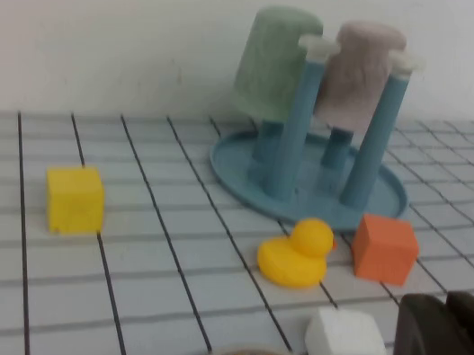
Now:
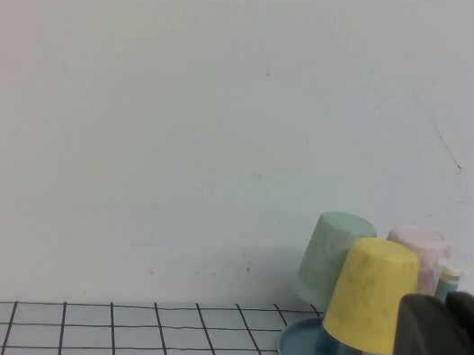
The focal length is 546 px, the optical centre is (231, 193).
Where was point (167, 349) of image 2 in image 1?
[86, 158]
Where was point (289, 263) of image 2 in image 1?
[225, 71]
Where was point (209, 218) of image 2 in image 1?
[130, 13]
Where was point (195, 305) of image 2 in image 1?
[120, 116]
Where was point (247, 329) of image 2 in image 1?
[178, 141]
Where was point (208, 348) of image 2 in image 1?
[132, 158]
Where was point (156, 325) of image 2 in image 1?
[72, 135]
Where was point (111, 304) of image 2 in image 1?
[18, 113]
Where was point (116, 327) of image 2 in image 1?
[25, 136]
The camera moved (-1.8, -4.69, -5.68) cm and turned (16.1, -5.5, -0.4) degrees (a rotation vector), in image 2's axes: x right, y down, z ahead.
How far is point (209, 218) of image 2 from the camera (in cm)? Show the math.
Match in image 1: (130, 13)
Lens distortion: small
With the camera's turn undone = (130, 13) rotated by (-16.1, 5.5, 0.4) degrees = (188, 173)
Parallax in y = 173 - 218 = -45 px
Pixels from centre = 173 - 193 = -20 px
Depth = (focal length · move down - pixels from centre · move ahead) / parallax = (546 · (-4.69) - (-20) · (-5.68)) / (-45) = (-2560.74 - 113.6) / (-45) = -2674.34 / (-45) = 59.4 cm
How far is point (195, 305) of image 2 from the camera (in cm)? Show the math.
Match in image 1: (120, 116)
Lens distortion: small
With the camera's turn undone = (120, 116) rotated by (-16.1, 5.5, 0.4) degrees = (174, 270)
Parallax in y = 270 - 305 = -35 px
Pixels from centre = 270 - 193 = 77 px
Depth = (focal length · move down - pixels from centre · move ahead) / parallax = (546 · (-4.69) - 77 · (-5.68)) / (-35) = (-2560.74 - (-437.36)) / (-35) = -2123.38 / (-35) = 60.7 cm
